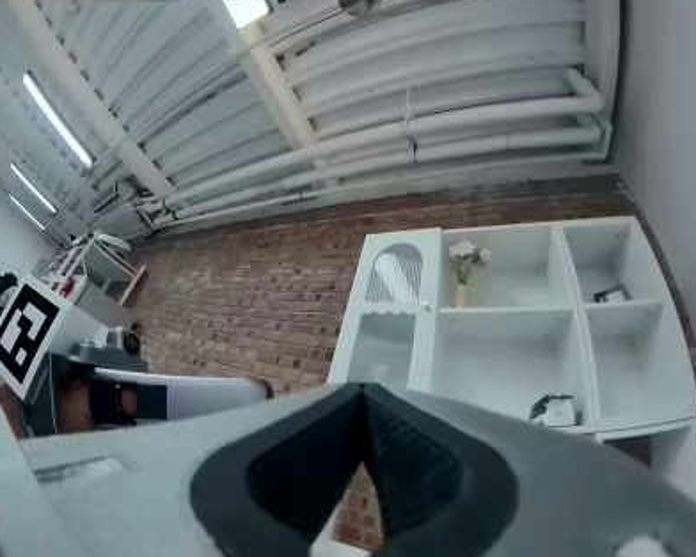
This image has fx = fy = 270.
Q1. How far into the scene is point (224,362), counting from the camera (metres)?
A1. 1.54

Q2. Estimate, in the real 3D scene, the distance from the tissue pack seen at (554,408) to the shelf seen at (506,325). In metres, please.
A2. 0.31

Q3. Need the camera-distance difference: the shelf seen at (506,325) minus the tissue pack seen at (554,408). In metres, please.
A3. 0.25

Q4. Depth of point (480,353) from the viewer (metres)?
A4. 0.92

